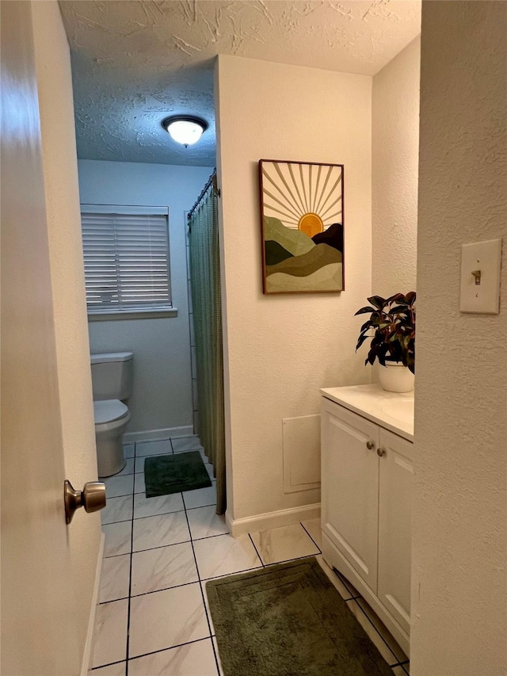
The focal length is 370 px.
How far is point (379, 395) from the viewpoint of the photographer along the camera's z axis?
1640mm

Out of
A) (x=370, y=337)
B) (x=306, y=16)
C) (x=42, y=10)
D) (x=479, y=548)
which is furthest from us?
(x=370, y=337)

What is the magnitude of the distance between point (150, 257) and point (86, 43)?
1.70 m

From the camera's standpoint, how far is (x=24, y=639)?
1.13 ft

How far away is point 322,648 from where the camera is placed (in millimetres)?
1322

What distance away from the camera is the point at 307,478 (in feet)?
6.88

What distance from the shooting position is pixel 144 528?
2.05m

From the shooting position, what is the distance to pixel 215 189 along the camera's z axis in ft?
6.31

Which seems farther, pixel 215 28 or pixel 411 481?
pixel 215 28

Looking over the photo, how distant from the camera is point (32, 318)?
1.51ft

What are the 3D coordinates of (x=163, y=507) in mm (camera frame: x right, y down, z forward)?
(-547, 1031, 2262)

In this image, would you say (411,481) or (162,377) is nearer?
(411,481)

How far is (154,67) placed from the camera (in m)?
1.79

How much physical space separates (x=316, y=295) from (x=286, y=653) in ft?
5.02

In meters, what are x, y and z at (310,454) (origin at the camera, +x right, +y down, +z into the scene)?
(0.32, 0.65, 2.09)

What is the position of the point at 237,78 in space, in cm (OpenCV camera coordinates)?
(-8, -124, 178)

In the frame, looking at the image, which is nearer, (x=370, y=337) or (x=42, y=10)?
(x=42, y=10)

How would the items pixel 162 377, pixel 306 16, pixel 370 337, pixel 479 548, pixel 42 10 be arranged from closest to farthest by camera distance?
1. pixel 479 548
2. pixel 42 10
3. pixel 306 16
4. pixel 370 337
5. pixel 162 377

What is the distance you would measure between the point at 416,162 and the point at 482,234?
1354 millimetres

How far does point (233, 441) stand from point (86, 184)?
7.75 feet

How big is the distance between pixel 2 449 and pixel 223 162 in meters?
1.76

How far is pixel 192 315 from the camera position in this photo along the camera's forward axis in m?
3.26

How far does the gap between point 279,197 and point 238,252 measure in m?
0.35
